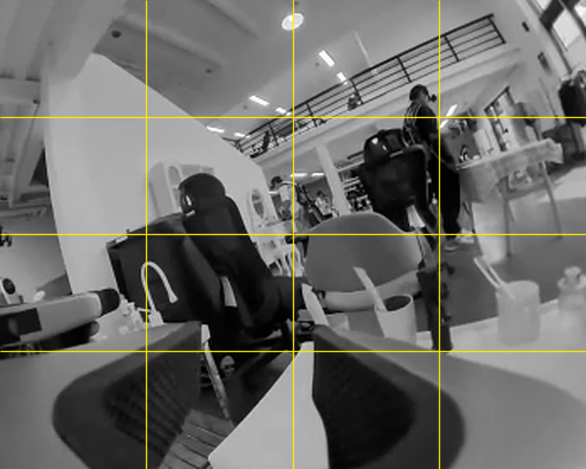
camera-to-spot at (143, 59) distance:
4.83m
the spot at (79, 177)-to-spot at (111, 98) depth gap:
1.10m
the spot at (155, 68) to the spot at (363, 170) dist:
6.82m
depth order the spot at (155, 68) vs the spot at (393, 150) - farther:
the spot at (155, 68)
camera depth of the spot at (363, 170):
1.56m
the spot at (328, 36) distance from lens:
5.26m
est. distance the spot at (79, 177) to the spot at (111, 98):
1.91m
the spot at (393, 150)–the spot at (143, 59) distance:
6.72m
